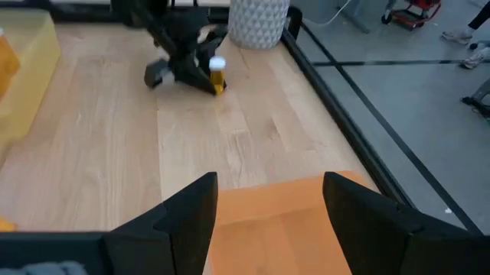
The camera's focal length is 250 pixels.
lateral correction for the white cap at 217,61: left
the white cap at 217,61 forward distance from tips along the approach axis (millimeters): 336
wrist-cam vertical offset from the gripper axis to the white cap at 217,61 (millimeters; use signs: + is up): 31
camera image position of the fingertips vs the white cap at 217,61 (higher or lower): lower
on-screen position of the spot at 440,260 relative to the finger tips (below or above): below
